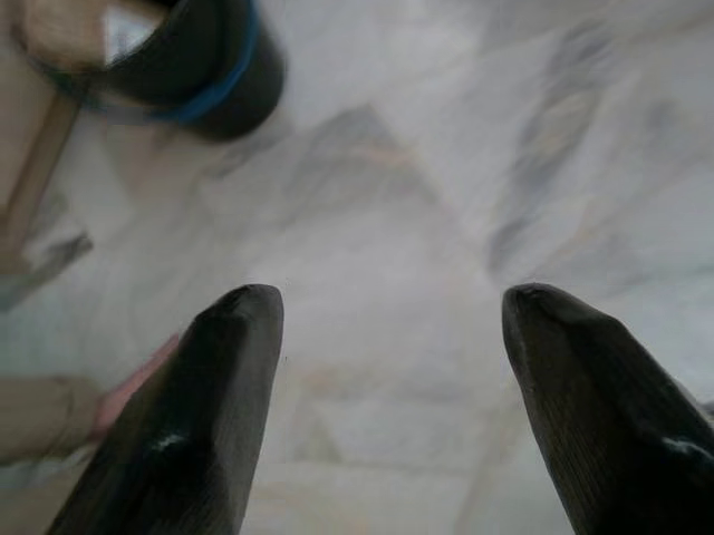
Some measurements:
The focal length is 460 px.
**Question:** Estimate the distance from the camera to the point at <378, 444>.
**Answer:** 652 mm

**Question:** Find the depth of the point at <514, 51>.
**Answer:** 748 mm

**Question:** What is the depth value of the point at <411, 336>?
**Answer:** 667 mm

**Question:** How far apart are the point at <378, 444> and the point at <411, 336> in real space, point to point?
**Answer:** 162 mm

